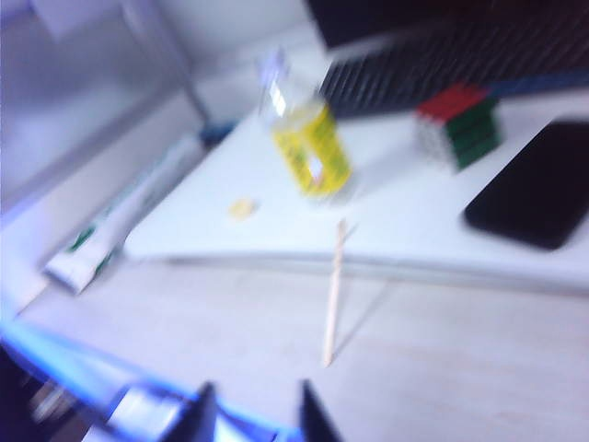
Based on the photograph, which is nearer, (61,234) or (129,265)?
(129,265)

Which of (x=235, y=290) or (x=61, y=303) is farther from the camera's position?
(x=61, y=303)

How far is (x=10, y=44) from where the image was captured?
29.09 inches

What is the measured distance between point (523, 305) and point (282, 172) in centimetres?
36.1

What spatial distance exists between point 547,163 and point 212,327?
0.388m

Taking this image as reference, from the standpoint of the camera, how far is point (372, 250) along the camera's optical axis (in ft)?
1.293

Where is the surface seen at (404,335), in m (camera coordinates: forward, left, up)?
(0.373, -0.093, -0.103)

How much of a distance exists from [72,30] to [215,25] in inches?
10.96

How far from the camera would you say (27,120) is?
0.765 metres

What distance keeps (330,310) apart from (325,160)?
0.156 m

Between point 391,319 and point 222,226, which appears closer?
point 391,319

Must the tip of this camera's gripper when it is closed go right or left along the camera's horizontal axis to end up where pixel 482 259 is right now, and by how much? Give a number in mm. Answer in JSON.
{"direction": "right", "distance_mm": 152}

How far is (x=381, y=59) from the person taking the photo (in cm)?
66.1

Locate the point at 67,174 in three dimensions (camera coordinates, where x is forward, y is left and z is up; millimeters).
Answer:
(806, 445, 87)

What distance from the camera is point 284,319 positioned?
0.454 metres

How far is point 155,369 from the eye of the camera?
48.7 centimetres

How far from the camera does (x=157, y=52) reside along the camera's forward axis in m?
0.973

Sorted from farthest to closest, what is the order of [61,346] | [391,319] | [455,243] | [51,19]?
[51,19] → [61,346] → [391,319] → [455,243]

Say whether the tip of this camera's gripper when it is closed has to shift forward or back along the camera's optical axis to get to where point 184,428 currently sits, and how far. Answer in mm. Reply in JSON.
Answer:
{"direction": "back", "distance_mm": 19}

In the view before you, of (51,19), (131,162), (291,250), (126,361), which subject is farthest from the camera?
(131,162)

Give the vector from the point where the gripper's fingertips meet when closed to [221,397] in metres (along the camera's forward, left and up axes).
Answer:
(0.318, 0.068, -0.137)

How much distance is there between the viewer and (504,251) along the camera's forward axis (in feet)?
1.057

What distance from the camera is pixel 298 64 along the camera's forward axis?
84.0cm

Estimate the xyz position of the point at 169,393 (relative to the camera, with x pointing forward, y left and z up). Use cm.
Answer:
(45.6, 14.1, -18.9)

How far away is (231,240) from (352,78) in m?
0.343

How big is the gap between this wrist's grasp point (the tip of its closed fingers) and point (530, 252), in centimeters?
28.1

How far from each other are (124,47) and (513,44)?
2.569 ft
